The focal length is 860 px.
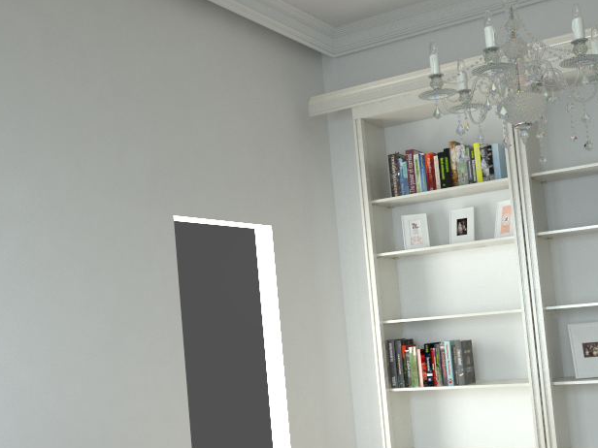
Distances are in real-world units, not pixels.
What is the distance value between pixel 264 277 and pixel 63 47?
1856mm

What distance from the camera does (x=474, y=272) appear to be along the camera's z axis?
17.2ft

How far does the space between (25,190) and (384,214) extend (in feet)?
8.45

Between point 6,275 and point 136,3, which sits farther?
point 136,3

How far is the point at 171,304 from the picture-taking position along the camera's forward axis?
13.6ft

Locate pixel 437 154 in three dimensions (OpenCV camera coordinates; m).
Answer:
(0.84, -0.42, 5.27)

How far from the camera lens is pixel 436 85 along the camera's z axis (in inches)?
110

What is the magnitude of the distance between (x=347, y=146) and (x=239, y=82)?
107 centimetres

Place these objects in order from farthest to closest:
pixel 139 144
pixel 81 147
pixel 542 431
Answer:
pixel 542 431 > pixel 139 144 > pixel 81 147

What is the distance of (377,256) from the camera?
5225 mm

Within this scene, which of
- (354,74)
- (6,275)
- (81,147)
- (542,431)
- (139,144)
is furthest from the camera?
(354,74)

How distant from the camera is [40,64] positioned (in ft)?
12.0

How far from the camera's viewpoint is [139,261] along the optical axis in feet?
13.1

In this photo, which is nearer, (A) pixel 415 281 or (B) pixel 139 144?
(B) pixel 139 144

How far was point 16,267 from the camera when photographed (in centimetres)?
337

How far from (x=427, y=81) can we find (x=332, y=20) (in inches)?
36.5

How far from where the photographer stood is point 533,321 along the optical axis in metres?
4.68

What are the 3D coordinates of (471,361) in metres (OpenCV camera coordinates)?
(1.02, 0.81, 5.06)

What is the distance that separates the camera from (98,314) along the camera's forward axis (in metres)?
3.72

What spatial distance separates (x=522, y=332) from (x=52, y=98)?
9.79ft

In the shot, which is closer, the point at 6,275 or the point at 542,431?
the point at 6,275

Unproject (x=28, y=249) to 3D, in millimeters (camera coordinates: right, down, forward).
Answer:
(-1086, 104, 3438)

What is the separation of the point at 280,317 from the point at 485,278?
1276 mm
